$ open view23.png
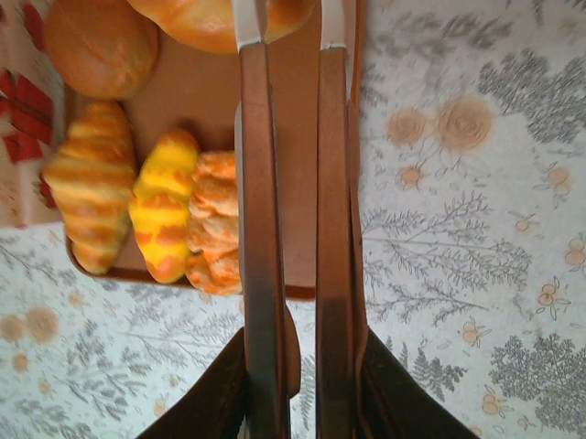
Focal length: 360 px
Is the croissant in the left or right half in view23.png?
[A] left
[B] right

[A] left

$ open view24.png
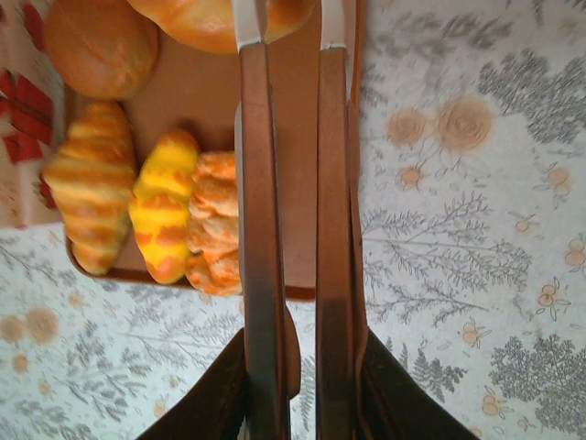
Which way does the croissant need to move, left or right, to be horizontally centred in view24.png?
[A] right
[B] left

[A] right

